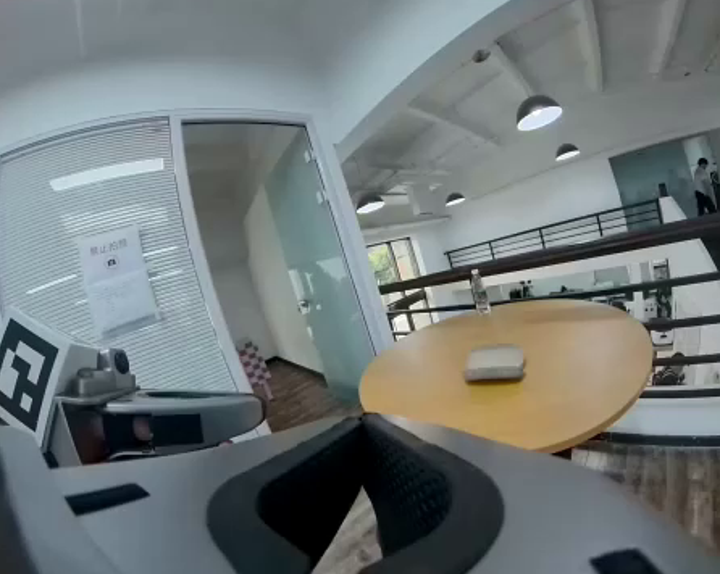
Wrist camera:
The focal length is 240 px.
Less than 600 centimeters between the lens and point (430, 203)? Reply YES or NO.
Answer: YES.
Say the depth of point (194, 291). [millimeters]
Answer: Looks like 1105 millimeters.
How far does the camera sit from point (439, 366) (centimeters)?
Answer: Point (439, 366) sits about 77.4 centimeters away.
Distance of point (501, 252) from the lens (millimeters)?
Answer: Somewhere near 6353 millimeters.
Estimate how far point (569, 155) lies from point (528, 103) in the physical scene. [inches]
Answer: It's about 129.7 inches.
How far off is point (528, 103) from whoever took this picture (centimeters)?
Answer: Roughly 179.3 centimeters from the viewpoint.
